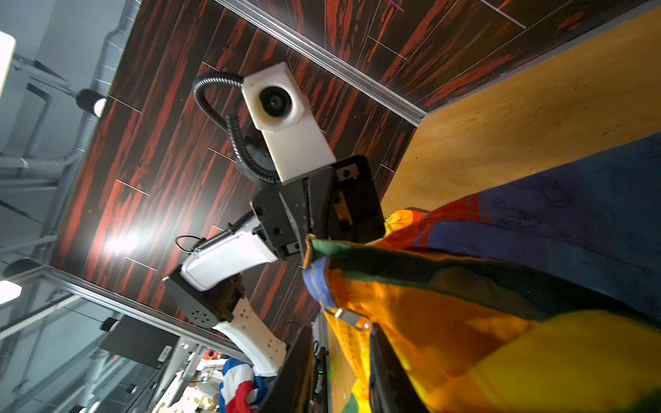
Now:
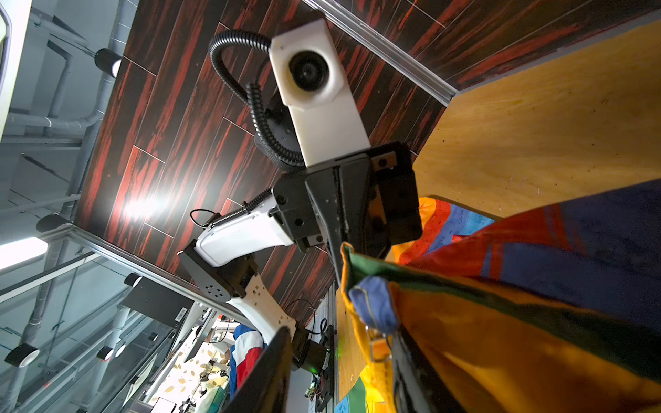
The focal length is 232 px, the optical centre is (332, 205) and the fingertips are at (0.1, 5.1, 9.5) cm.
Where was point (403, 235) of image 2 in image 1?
[369, 235]
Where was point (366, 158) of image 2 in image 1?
[331, 169]
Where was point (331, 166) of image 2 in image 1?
[301, 178]
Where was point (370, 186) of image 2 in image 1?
[333, 191]
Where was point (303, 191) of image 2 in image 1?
[278, 201]
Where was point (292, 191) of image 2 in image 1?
[268, 202]
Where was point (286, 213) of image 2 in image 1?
[265, 223]
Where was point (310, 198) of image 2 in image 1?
[284, 206]
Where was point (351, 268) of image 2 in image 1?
[313, 252]
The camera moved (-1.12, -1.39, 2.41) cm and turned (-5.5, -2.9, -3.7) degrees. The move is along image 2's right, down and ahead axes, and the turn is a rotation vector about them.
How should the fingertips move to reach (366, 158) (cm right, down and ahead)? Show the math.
Same point in image 1: (331, 169)
Lens distortion: small
Corrected for the turn = (331, 169) rotated by (5.5, 2.9, 3.7) degrees = (346, 146)
Shift in x = 346 − 366 = -20 px
Pixels from centre = 346 − 332 = 14 px
Depth = (focal length × move right − pixels from centre × move ahead) ÷ shift = (232 × (-1.12) − 14 × 2.41) ÷ (-20) = (-259.84 − 33.74) ÷ (-20) = -293.58 ÷ (-20) = 14.7 cm
Right of the camera ≈ 2.2 cm
Down from the camera ≈ -2.7 cm
From the fingertips = (right, down, depth) − fingertips = (2.2, -2.7, 14.7) − (0.1, 5.1, 9.5) = (2.1, -7.8, 5.2) cm
Between the fingers? no
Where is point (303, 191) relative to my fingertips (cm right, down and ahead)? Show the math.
Same point in image 1: (278, 201)
Lens distortion: small, but non-square pixels can throw off triangulation
Depth ≈ 16.6 cm
Right of the camera = (x − centre x) × depth ÷ focal length = (303 − 332) × 16.6 ÷ 232 = -2.1 cm
Down from the camera = (y − centre y) × depth ÷ focal length = (191 − 205) × 16.6 ÷ 232 = -1.0 cm
From the fingertips = (right, down, depth) − fingertips = (-2.1, -1.0, 16.6) − (0.1, 5.1, 9.5) = (-2.2, -6.1, 7.1) cm
Between the fingers? no
